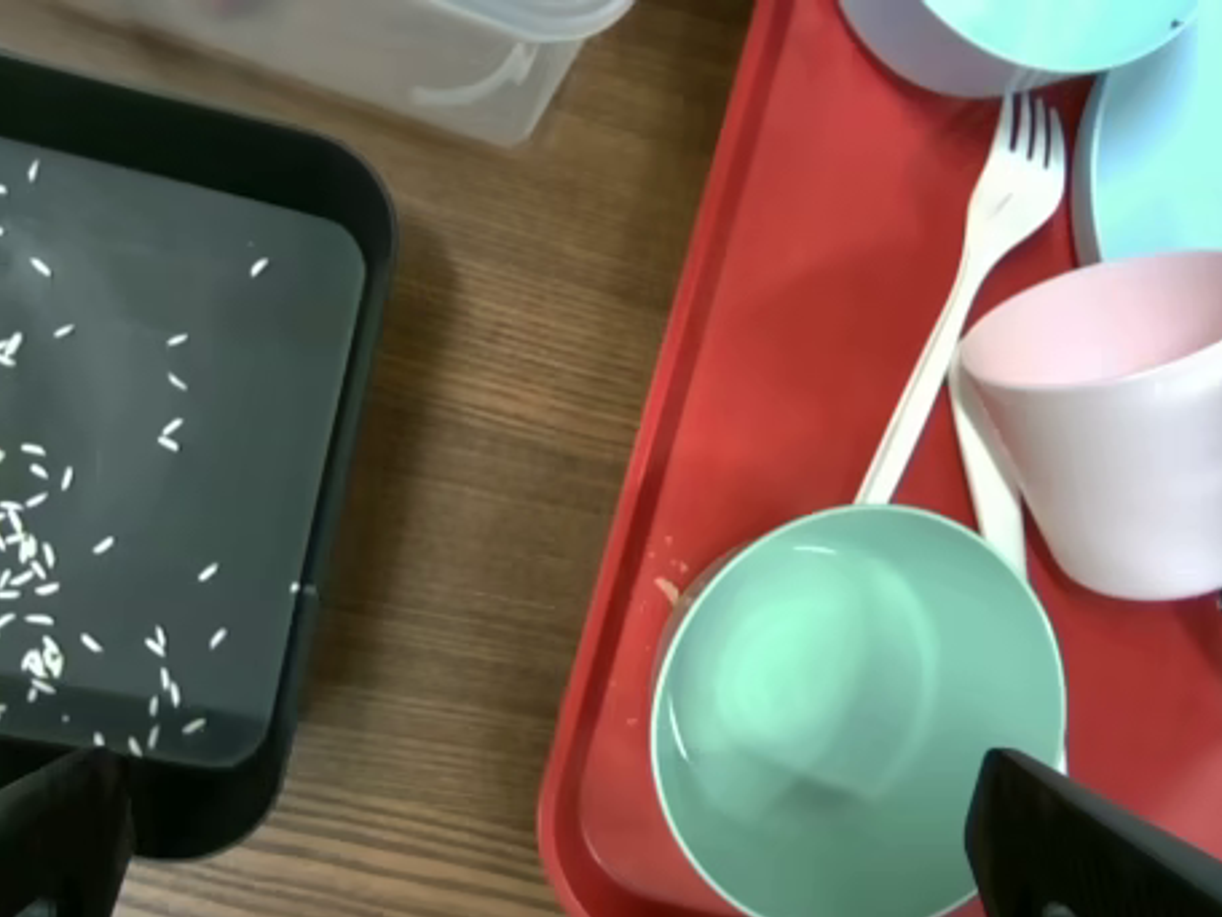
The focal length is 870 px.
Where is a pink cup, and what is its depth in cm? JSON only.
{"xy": [1177, 384], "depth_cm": 21.3}
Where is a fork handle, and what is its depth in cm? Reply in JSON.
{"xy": [925, 379], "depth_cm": 28.1}
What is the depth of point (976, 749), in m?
0.274
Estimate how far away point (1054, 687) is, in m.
0.245
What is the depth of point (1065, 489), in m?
0.249
